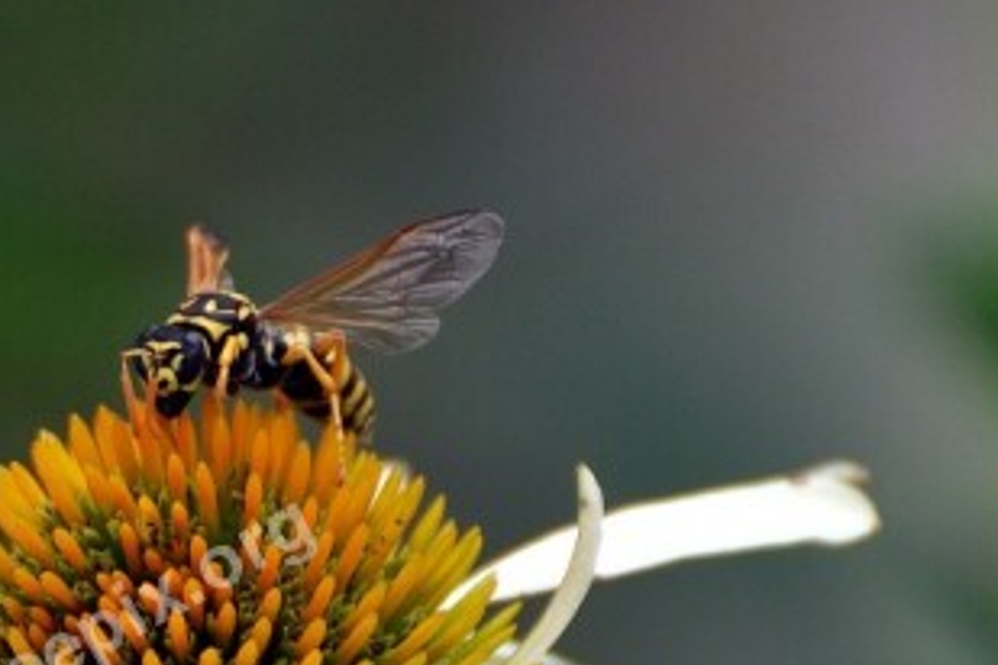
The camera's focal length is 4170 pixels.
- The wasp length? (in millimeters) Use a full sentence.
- At its longest, the wasp measures roughly 21 millimetres.
